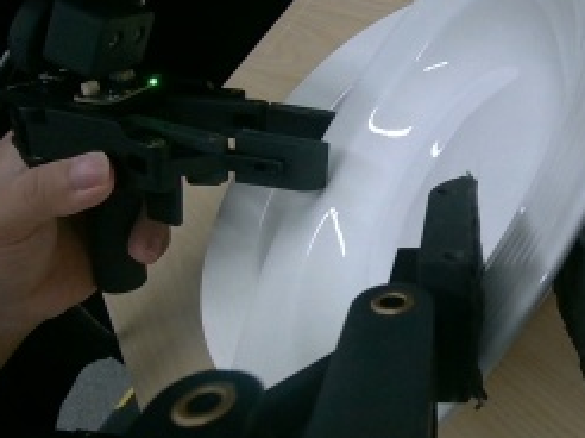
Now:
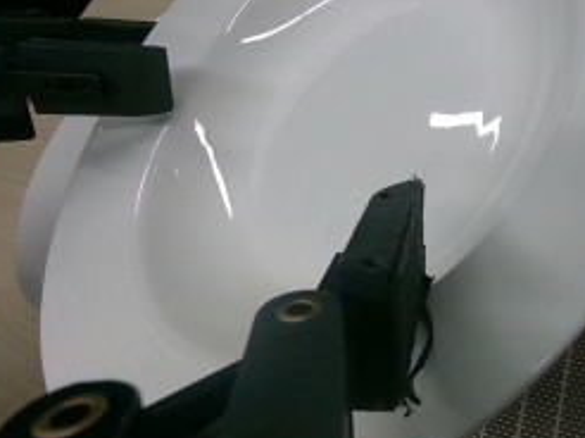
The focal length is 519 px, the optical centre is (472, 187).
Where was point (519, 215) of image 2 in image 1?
moved
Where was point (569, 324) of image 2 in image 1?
moved
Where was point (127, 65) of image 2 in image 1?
moved
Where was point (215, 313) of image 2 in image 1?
out of view
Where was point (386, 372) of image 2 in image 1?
on the gripper
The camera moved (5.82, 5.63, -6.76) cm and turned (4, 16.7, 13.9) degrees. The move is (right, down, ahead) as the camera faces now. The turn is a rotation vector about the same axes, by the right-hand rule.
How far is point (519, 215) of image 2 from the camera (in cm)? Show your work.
Same point in image 1: it moved, so can't triangulate
Estimated depth: about 8.7 cm
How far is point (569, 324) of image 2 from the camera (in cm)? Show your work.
Same point in image 1: it moved, so can't triangulate
Estimated depth: about 7.7 cm
